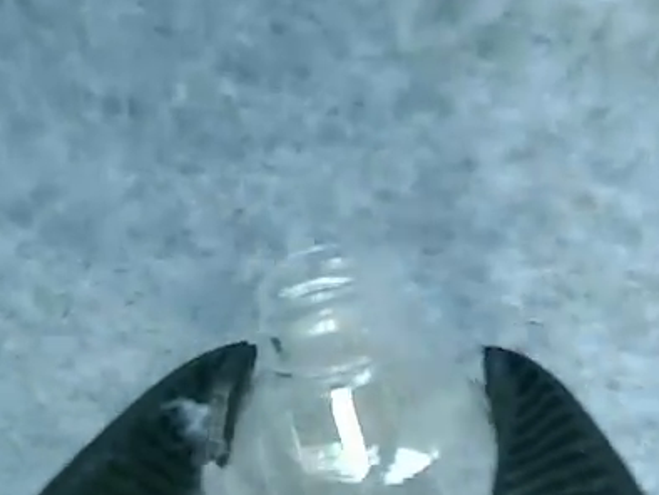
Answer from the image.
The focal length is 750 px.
### Please tell me the depth of point (519, 403) as seen from the camera. Say it as you would aloud.
eleven centimetres

### Depth reading at point (323, 39)? Say it as you would aloud.
eleven centimetres

### Depth estimate for point (112, 298), please. Say it as you would aloud.
thirteen centimetres

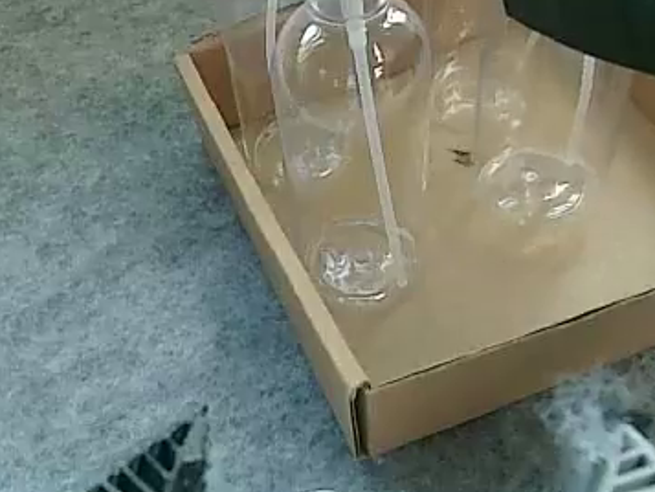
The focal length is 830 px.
### Please tell me the depth of point (90, 26) as seen from the camera. Say it as you would aloud.
thirty-seven centimetres

### Depth reading at point (630, 2)? Say it as you would aloud.
sixteen centimetres

### Depth estimate for point (54, 390), please. Say it as you would aloud.
twenty-five centimetres

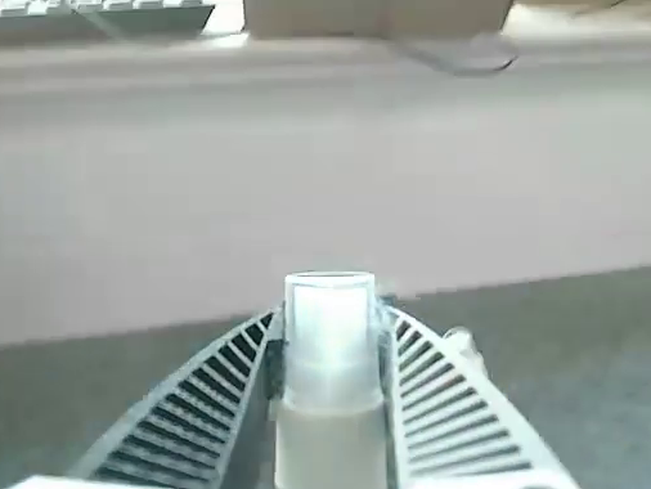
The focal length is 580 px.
### Please tell me the depth of point (627, 435) as seen from the camera. Say it as you would aloud.
forty-seven centimetres

### Depth reading at point (14, 413)? Say it as you would aloud.
forty-seven centimetres

### Depth estimate for point (403, 422), please. Say it as you would aloud.
ten centimetres

